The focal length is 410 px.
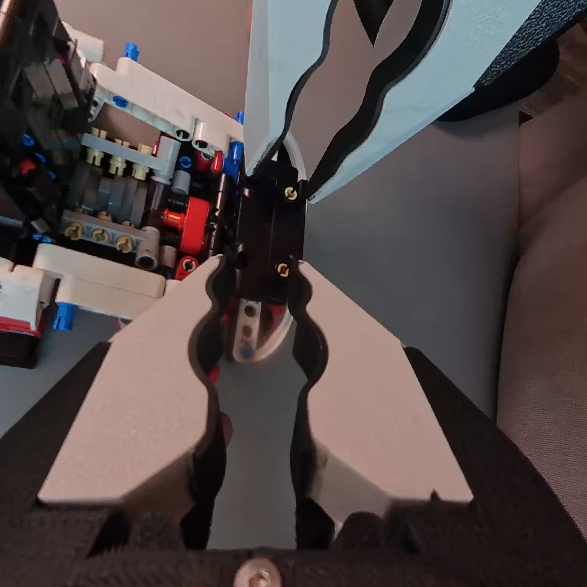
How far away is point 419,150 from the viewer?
0.27 meters

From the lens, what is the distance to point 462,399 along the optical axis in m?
0.08

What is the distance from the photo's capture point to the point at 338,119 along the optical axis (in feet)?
0.80

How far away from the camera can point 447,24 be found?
113mm

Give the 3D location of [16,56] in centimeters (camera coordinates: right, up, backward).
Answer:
(-5.8, 4.9, -8.2)

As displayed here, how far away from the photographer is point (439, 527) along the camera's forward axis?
61 mm

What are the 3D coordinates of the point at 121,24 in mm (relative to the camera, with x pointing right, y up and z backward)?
(-82, 126, -189)

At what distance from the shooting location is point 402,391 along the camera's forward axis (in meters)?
0.09

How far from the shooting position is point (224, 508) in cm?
16.6

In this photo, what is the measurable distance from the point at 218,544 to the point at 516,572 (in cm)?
13.9

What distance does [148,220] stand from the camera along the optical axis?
147 mm

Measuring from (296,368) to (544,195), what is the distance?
22.6 centimetres

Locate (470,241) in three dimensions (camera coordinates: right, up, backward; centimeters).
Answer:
(11.3, 3.3, -27.7)

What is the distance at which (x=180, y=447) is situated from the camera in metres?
0.07
